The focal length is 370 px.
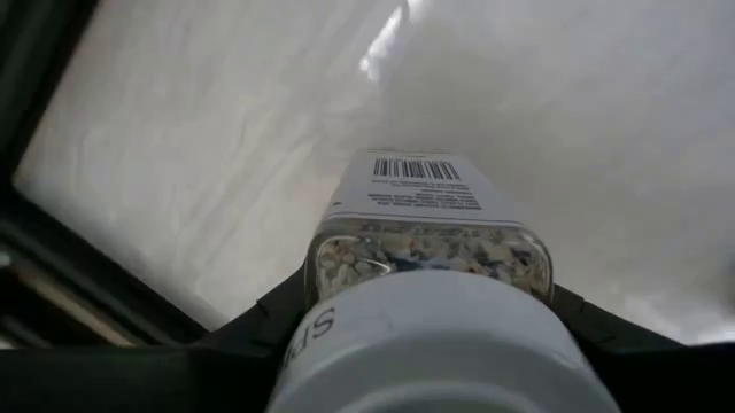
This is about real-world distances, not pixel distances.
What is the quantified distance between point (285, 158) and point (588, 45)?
0.423ft

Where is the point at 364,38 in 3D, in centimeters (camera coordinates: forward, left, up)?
(14.5, 0.3, 6.8)

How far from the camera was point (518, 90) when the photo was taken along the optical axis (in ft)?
0.483

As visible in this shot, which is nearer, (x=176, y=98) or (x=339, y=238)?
(x=339, y=238)

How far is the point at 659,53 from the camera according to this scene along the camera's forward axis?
0.456ft

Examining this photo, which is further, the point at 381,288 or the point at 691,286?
the point at 691,286

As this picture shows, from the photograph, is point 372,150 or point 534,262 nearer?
point 534,262

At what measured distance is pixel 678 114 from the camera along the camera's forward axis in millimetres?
146

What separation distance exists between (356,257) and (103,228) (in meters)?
0.171

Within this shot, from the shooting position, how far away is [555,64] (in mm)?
143

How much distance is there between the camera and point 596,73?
0.469 ft

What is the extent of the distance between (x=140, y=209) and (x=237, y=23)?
99 millimetres

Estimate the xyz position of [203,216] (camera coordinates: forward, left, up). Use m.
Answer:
(0.177, 0.080, -0.002)

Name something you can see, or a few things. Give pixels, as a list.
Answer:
- clear jar [427,234]

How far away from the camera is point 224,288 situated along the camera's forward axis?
0.190 meters

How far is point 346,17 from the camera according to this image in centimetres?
14.3

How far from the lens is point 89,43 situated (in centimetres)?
15.3

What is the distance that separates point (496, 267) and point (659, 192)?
0.131 m
